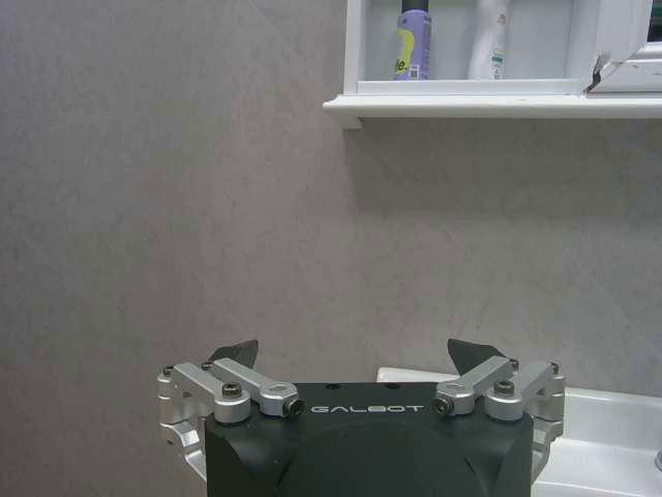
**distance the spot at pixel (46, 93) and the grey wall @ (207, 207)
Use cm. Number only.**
35.5

